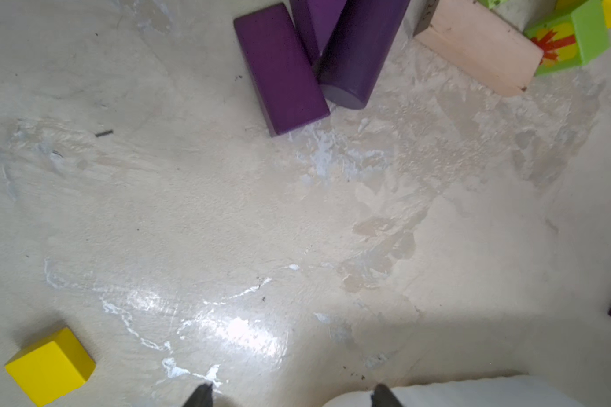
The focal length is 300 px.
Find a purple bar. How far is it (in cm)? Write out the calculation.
Position in the image: (294, 104)
Opposite edges: (259, 10), (301, 126)
Apparent size = √((301 − 259)² + (126 − 10)²) = 123 px
True size ≈ 6.0 cm
Depth = focal length × true size ÷ apparent size = 300 × 6.0 ÷ 123 = 14.6 cm
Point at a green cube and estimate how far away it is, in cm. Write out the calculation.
Position in the image: (573, 37)
Opposite edges: (557, 12), (581, 65)
Apparent size = √((581 − 557)² + (65 − 12)²) = 58 px
True size ≈ 3.1 cm
Depth = focal length × true size ÷ apparent size = 300 × 3.1 ÷ 58 = 16.0 cm
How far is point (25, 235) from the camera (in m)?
0.159
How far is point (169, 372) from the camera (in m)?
0.192
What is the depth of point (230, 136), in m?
0.167
